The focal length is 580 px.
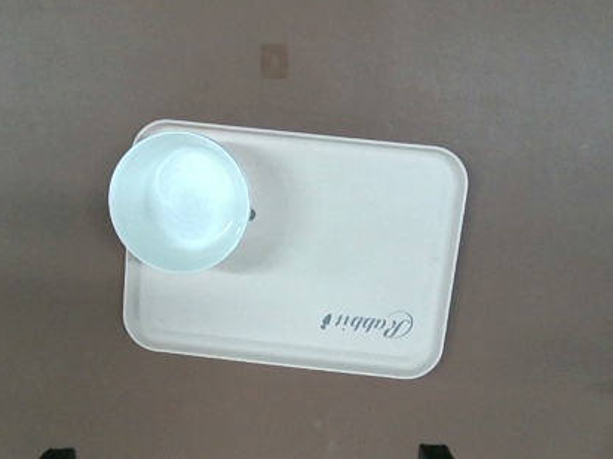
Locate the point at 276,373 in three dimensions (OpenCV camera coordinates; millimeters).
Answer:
(-29, 141, 561)

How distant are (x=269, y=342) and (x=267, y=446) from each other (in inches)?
4.33

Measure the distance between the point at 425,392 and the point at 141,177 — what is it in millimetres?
336

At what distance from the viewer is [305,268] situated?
1.782ft

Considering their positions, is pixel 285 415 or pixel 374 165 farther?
pixel 285 415

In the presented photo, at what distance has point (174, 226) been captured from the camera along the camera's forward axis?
521 mm

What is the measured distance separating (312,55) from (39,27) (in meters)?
0.25

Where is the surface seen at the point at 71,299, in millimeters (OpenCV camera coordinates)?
(-230, 68, 553)

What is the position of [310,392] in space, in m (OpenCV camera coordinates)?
(0.004, 0.161, 0.563)

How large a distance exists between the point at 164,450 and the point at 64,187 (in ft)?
0.92

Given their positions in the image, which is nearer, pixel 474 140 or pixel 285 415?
pixel 474 140

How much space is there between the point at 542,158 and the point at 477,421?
259 millimetres

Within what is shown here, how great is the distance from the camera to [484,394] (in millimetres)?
561

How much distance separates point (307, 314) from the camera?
1.804 feet

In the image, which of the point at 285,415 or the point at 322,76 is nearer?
the point at 322,76

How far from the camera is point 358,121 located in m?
0.52

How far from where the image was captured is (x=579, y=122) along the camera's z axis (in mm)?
522

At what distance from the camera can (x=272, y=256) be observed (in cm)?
54.2

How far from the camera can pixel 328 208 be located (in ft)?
1.75

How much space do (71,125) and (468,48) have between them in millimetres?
367

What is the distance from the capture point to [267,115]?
0.53 m
